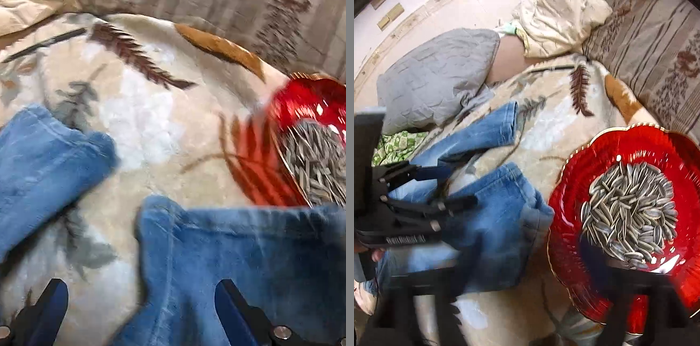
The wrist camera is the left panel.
The distance between the lens and the blue jeans @ [43, 199] is 15.4 cm.
The distance between the lens and the point at [73, 99] is 26.5 cm.
The distance between the lens and the point at [271, 245] is 14.4 cm.
The distance between the lens and the point at [83, 165] is 17.5 cm.
The distance between the lens and the point at [186, 115] is 25.2 cm.
The distance between the lens and the point at [219, 249] is 15.3 cm.
